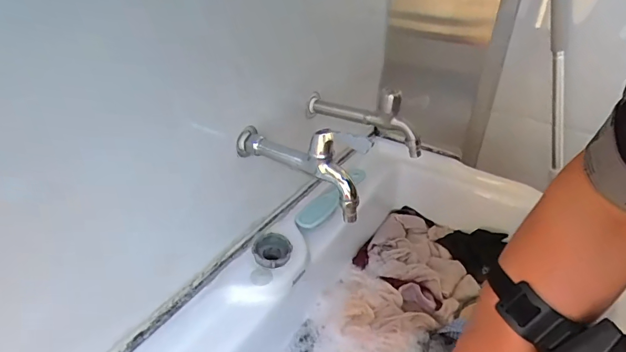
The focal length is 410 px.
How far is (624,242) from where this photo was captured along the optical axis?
32.9cm

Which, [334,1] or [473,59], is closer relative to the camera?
[334,1]

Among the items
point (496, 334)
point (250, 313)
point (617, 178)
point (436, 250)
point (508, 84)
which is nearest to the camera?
point (617, 178)

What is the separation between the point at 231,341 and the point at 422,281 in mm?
339

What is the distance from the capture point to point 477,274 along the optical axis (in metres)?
0.71

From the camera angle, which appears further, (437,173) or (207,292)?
(437,173)

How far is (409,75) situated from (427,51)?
0.259 ft

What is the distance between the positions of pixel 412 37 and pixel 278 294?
28.85 inches

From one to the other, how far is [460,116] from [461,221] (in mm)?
473

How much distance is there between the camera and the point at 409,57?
40.52 inches

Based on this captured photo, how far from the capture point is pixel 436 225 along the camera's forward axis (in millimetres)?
817

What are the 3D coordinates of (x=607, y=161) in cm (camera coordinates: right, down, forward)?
(22.2, -1.1, 31.1)

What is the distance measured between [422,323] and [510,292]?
0.27 m

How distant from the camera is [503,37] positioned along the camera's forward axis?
84.7 centimetres

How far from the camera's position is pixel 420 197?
825 millimetres

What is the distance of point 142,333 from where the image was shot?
1.514 feet

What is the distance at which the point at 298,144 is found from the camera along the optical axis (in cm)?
66.0

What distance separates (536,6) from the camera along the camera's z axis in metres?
0.83

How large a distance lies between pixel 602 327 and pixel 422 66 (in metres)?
0.85

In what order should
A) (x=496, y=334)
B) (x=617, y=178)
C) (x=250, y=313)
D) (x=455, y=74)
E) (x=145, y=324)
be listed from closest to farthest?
(x=617, y=178) → (x=496, y=334) → (x=145, y=324) → (x=250, y=313) → (x=455, y=74)

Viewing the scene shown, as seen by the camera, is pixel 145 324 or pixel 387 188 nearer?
pixel 145 324

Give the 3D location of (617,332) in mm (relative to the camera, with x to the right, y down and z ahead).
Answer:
(232, 120, 315)

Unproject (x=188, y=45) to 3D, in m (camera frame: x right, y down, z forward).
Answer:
(-0.130, -0.136, 0.432)
